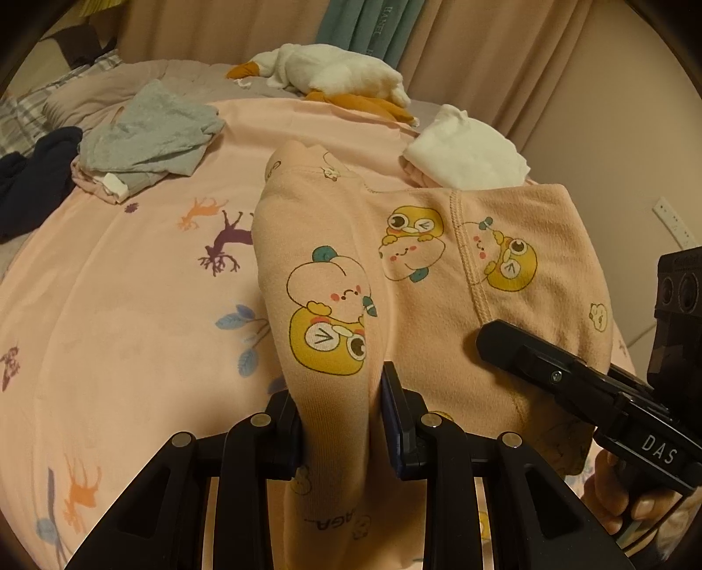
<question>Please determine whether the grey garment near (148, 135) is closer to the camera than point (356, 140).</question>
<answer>Yep.</answer>
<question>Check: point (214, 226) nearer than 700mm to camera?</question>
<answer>Yep.</answer>
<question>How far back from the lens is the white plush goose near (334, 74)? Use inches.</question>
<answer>About 20.3in.</answer>
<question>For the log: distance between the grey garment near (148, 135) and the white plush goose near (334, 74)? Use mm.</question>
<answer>About 476mm.</answer>
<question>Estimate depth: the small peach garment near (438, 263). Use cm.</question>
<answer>About 14.3cm.</answer>
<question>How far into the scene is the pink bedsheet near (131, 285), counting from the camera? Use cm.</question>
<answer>About 22.1cm.</answer>
